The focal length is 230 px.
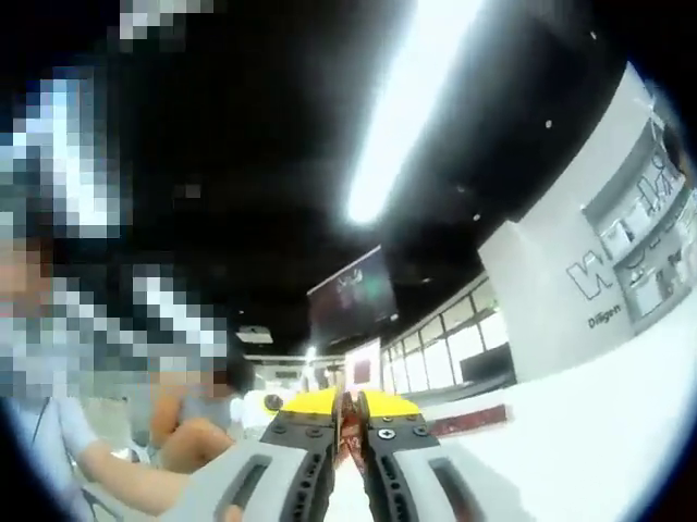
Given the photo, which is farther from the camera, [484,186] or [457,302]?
[457,302]

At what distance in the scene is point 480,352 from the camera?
3169 mm

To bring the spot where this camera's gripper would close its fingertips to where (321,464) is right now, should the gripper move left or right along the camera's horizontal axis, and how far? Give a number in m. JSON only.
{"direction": "left", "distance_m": 0.020}

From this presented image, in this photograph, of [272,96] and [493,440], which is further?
[272,96]

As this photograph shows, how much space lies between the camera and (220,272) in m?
2.852

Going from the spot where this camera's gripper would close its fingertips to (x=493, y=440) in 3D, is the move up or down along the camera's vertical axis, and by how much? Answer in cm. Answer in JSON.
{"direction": "down", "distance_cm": 23.1}

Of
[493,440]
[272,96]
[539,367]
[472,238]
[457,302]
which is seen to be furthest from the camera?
[457,302]

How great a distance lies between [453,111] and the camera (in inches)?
60.51

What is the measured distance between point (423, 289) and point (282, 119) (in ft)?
10.791

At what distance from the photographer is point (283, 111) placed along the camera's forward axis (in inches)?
58.02

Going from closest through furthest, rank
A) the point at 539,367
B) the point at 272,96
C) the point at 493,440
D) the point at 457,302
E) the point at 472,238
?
the point at 493,440 < the point at 272,96 < the point at 539,367 < the point at 472,238 < the point at 457,302

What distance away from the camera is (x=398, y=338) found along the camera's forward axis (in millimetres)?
5211

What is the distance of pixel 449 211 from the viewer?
2.489 meters

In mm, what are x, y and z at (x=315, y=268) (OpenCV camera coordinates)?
(-473, -149, 3055)

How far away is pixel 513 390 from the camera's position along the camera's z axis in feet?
2.357

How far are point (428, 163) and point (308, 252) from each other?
5.747 feet

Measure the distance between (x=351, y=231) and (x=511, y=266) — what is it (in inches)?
80.46

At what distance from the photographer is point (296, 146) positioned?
176.0cm

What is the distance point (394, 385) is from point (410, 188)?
4.331 meters

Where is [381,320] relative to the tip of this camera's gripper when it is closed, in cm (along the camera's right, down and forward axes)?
(11.7, 11.4, 80.4)

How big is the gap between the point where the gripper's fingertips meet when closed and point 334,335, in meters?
1.014

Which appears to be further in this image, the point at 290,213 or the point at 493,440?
the point at 290,213

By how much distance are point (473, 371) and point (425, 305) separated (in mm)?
1603

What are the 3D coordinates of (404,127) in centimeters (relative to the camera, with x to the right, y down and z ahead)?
(41.2, -115.9, 144.2)

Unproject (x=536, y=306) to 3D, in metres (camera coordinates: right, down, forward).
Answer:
(2.094, 0.304, 1.955)

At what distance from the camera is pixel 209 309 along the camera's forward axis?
342.8 centimetres

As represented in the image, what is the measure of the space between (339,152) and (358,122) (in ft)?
1.137
